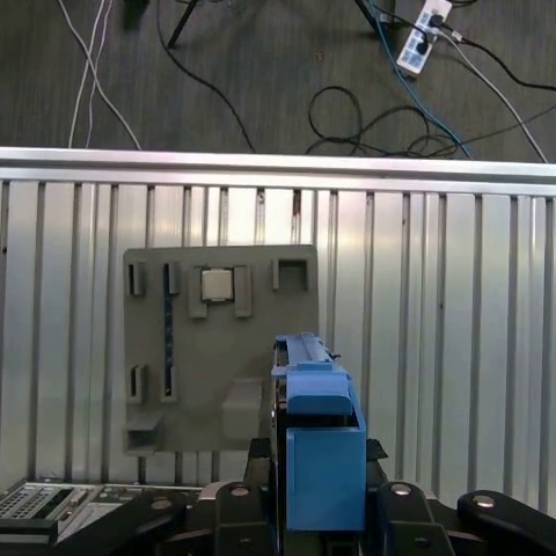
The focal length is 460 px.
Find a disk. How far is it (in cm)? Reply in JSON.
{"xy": [316, 436], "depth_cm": 12.0}
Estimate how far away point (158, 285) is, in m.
0.489
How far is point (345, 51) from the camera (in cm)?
136.0
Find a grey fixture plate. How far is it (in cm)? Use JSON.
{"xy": [262, 336], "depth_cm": 49.0}
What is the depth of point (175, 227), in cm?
50.2
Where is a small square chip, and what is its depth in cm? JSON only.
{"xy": [217, 283], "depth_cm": 48.2}
